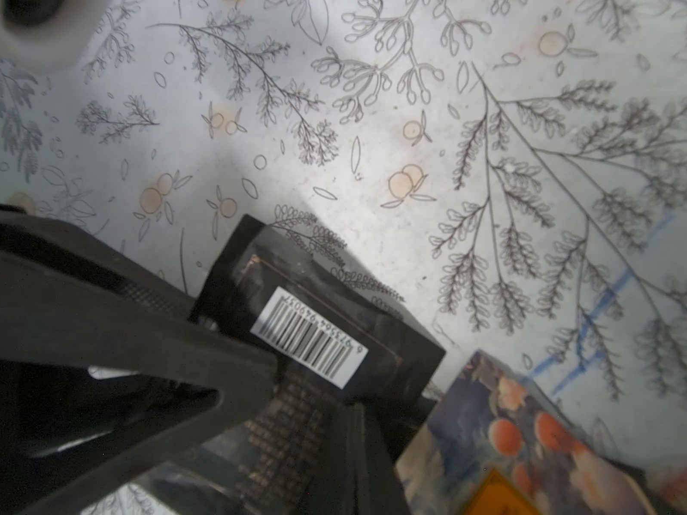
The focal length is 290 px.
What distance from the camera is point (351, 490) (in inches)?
2.45

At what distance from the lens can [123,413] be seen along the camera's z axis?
0.097 meters

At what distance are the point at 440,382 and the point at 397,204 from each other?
0.196 ft

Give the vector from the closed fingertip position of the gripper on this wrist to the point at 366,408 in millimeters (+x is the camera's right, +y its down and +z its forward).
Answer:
(3, -6, -4)

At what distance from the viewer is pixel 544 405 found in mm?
86

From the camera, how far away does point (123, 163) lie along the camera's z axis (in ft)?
0.483

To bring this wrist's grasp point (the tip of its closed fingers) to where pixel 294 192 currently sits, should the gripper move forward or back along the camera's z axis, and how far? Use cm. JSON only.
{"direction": "forward", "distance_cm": 2.4}

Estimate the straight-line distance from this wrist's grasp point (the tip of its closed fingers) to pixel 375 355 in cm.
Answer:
2.1

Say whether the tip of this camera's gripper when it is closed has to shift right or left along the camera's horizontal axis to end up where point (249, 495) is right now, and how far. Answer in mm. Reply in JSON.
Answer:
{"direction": "left", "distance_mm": 37}

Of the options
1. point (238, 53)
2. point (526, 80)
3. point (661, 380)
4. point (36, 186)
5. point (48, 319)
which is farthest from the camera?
point (36, 186)

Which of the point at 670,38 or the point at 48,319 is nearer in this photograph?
the point at 48,319

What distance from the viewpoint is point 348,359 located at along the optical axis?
9.6 cm

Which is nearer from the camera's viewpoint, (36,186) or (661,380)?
(661,380)

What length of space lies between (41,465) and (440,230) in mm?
125

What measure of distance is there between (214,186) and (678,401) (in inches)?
6.85

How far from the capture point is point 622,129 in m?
0.090

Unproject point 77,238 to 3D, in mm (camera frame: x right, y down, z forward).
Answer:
(-81, -5, 92)

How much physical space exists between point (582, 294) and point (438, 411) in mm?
57

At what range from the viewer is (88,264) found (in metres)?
0.087

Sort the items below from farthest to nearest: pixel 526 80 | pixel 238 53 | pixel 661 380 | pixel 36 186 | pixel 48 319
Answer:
1. pixel 36 186
2. pixel 238 53
3. pixel 526 80
4. pixel 661 380
5. pixel 48 319

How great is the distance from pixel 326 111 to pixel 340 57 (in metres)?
0.023

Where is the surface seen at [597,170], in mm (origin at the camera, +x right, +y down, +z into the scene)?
(83, -26, 91)

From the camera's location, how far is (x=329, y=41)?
0.125 metres

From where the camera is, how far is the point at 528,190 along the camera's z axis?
3.76 inches

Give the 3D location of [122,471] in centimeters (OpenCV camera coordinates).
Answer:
(-5.5, 5.0, 7.4)

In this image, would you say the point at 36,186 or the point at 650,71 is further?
the point at 36,186

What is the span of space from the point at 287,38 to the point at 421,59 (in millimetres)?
62
